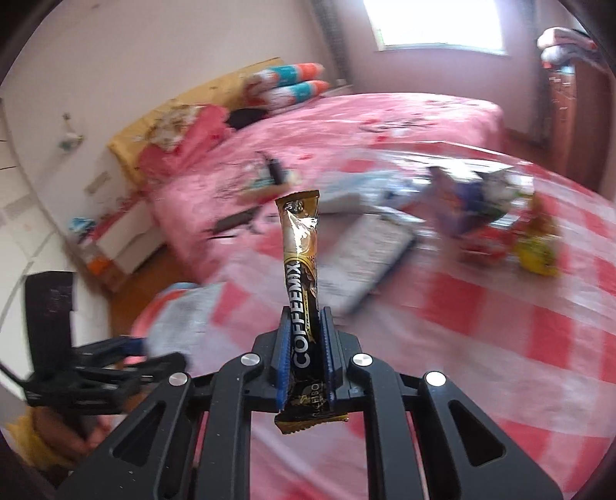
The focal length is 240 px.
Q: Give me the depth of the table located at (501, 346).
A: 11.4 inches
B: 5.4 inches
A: B
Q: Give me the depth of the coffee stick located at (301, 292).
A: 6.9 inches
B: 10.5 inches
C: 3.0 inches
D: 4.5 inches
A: D
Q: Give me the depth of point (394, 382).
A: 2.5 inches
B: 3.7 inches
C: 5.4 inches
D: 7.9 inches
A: A
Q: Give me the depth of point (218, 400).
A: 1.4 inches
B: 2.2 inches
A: B
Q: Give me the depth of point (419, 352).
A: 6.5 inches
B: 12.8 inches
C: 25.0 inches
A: A
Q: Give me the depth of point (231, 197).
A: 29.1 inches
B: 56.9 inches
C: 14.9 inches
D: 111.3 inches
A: A
